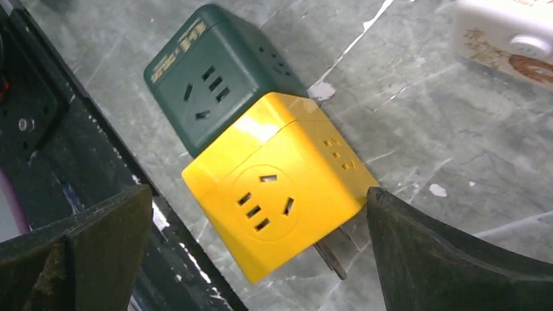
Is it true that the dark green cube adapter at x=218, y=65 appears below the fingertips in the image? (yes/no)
No

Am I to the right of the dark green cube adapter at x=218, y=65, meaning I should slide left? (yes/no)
Yes

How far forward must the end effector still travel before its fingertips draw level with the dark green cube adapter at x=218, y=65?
About 5.3 centimeters

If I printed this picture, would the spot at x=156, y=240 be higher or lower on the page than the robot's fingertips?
Lower

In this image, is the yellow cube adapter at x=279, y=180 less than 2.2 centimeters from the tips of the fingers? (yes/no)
Yes

